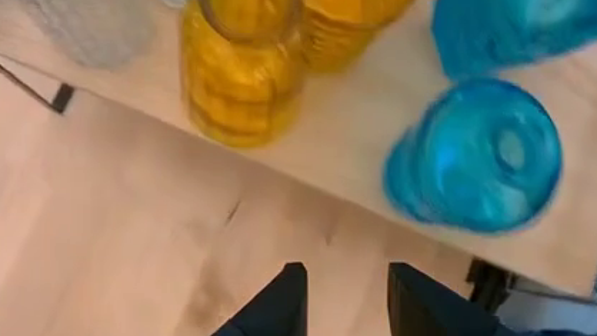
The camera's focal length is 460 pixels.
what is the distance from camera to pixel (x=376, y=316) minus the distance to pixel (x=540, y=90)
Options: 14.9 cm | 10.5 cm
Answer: 10.5 cm
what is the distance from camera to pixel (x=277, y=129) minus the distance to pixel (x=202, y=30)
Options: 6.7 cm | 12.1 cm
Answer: 6.7 cm
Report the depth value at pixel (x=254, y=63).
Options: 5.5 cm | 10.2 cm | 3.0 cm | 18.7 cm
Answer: 18.7 cm
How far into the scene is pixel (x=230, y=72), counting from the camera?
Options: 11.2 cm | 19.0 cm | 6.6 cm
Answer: 19.0 cm
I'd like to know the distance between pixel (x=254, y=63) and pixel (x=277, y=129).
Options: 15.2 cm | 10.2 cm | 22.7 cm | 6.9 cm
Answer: 6.9 cm
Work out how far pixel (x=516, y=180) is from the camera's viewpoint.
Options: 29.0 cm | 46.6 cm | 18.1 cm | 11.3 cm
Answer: 18.1 cm
